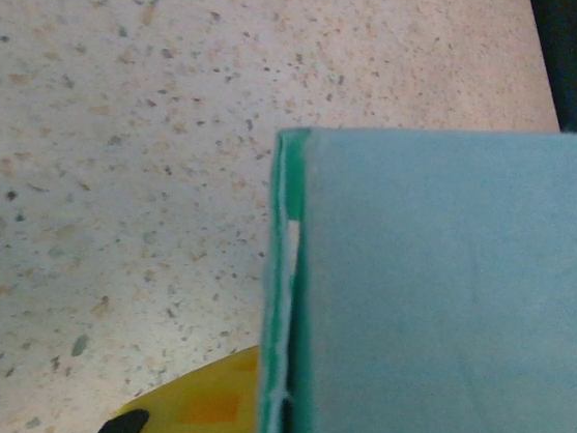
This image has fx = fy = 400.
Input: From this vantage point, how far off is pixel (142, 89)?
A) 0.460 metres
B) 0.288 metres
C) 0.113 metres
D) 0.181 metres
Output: C)
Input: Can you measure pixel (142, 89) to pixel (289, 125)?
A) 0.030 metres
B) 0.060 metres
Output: B)
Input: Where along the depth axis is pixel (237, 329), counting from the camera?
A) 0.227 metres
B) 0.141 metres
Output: B)
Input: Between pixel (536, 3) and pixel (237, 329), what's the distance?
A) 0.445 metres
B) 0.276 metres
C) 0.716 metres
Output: A)
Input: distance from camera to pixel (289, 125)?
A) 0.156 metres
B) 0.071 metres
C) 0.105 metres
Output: A)
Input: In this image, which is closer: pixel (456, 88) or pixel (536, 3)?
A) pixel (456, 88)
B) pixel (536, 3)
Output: A)
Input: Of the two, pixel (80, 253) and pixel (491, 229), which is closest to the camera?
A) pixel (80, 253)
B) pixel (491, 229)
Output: B)
